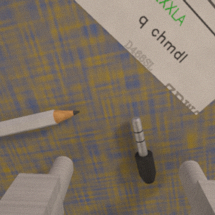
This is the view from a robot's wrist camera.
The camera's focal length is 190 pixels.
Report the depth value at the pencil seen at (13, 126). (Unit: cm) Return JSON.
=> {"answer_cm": 13.3}
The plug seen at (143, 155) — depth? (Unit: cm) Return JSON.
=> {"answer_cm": 13.7}
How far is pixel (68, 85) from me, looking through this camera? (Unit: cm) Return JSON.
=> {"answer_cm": 13.1}
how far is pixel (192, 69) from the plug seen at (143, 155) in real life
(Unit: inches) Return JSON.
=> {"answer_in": 2.6}
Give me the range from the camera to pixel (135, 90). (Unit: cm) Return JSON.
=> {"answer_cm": 13.0}
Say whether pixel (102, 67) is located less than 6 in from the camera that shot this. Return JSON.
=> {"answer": true}
